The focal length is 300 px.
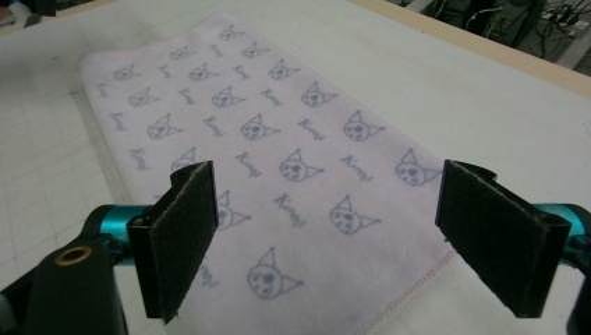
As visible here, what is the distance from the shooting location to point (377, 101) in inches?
10.73

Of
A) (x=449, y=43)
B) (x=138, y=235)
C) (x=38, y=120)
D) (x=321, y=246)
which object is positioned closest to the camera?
(x=138, y=235)

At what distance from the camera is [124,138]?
25.7cm

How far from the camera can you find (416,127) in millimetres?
249

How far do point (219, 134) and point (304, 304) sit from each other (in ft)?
0.493

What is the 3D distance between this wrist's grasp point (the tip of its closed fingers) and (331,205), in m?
0.093

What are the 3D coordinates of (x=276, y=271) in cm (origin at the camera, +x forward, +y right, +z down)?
(17.4, -1.1, 6.0)

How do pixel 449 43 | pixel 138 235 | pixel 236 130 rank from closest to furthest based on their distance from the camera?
pixel 138 235 → pixel 236 130 → pixel 449 43

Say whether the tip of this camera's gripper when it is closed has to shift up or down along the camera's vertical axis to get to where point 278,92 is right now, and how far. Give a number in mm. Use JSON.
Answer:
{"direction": "up", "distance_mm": 76}

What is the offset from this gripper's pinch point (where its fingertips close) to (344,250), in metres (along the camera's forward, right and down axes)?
(0.070, 0.021, 0.044)

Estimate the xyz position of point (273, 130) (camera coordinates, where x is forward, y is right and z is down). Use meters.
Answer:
(0.250, -0.017, -0.030)

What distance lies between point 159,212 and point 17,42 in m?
0.501

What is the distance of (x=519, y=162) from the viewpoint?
0.729 ft

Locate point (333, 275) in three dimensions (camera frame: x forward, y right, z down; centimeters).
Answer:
(17.3, 2.2, 6.2)

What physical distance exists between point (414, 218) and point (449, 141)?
3.25 inches

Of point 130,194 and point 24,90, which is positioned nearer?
point 130,194

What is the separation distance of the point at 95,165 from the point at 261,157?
13.7cm

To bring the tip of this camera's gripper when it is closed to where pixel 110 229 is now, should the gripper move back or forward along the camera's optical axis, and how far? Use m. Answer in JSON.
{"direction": "back", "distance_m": 0.040}

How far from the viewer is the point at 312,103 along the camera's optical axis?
0.887 ft

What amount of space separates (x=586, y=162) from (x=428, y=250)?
14.8cm

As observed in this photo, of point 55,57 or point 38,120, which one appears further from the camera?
point 55,57

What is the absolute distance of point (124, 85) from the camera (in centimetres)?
31.0

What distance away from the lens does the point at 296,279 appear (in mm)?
171

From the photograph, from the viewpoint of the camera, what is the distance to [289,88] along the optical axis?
0.287 m

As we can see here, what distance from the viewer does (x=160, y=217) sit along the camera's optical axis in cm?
6.8

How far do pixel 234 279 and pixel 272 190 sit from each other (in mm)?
63
